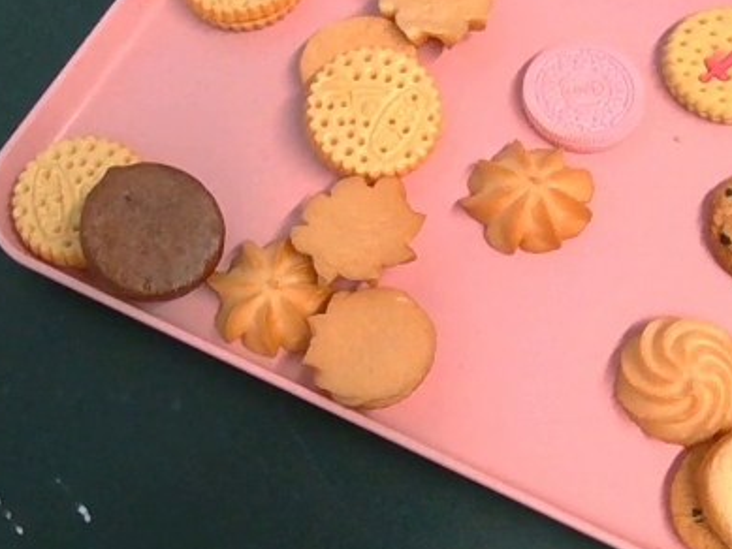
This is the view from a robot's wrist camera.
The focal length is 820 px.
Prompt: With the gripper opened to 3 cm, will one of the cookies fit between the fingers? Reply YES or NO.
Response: NO.

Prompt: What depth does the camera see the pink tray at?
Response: 27.2 cm.

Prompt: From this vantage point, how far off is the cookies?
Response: 28.1 cm.

